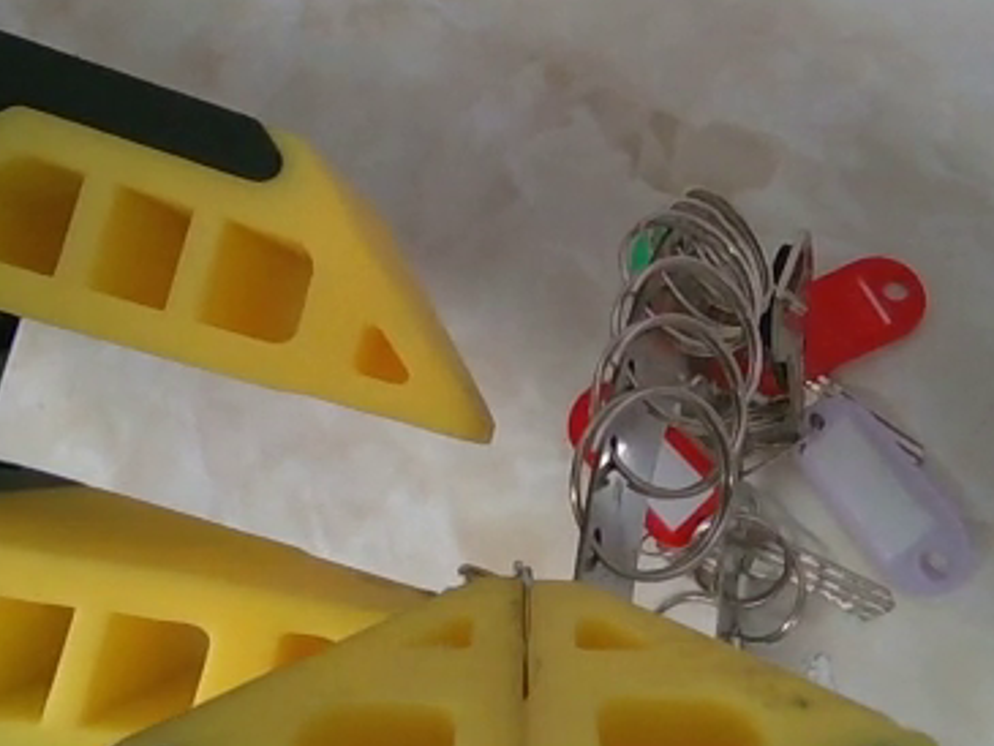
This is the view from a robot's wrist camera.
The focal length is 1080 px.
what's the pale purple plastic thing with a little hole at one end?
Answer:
it's a plastic label tag.
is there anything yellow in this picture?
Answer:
yes, the gripper parts are yellow.
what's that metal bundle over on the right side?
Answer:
a bunch of keys on rings
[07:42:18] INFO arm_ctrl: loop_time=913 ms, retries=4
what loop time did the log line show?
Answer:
913 ms
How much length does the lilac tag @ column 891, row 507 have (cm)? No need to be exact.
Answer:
5 centimeters.
